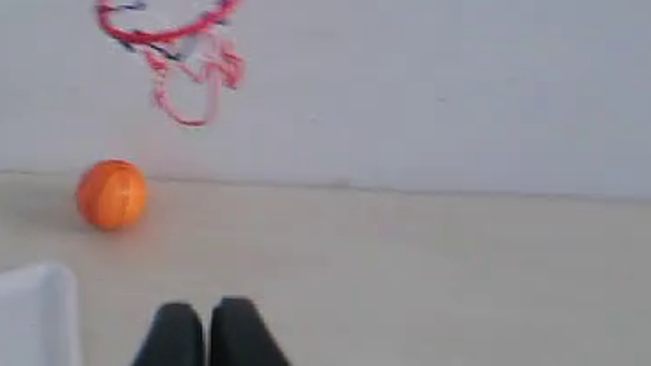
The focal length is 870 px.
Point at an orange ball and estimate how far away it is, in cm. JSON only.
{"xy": [110, 194], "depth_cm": 71.8}
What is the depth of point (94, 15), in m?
0.714
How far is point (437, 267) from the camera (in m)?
0.636
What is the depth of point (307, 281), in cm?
64.9
